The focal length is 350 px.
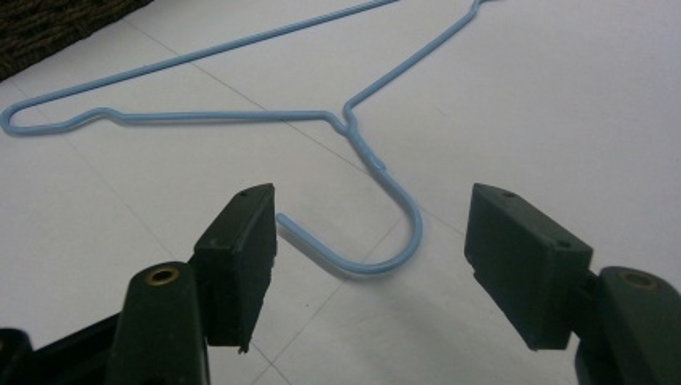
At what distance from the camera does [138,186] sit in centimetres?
18.5

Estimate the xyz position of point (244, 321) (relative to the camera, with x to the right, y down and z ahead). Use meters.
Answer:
(-0.019, 0.027, 0.071)

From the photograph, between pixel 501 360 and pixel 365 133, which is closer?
pixel 501 360

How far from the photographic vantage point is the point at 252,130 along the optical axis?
7.94 inches

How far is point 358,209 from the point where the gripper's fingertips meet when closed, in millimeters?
54

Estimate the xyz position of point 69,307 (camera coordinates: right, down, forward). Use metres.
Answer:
(-0.117, 0.050, 0.150)

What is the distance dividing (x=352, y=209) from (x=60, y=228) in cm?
14.7

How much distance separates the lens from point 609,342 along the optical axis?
57mm

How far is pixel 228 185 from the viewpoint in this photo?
18.1cm

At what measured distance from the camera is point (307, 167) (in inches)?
7.20

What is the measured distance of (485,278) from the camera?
0.092 meters

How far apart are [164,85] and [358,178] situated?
0.152m

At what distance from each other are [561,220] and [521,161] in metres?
0.035

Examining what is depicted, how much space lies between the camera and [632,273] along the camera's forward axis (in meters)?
0.066

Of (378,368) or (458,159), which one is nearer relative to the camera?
(378,368)

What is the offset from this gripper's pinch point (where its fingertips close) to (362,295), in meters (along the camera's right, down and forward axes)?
(0.000, 0.036, 0.031)

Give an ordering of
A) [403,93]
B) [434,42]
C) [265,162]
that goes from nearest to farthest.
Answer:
[265,162]
[403,93]
[434,42]

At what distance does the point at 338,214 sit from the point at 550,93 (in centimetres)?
14.3

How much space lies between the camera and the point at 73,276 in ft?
0.520

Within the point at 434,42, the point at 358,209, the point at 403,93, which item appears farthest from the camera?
the point at 434,42

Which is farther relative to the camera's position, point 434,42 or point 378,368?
point 434,42

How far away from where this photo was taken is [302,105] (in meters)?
0.211

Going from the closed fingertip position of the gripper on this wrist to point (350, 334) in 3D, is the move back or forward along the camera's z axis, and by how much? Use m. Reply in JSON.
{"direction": "forward", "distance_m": 0.023}

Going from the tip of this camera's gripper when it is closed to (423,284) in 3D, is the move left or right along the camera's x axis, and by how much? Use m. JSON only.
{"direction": "right", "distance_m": 0.025}

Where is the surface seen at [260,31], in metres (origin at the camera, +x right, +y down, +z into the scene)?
(-0.059, -0.120, 0.259)

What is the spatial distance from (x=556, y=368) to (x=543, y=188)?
7.9cm

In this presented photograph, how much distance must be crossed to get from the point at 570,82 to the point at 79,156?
29.0 centimetres
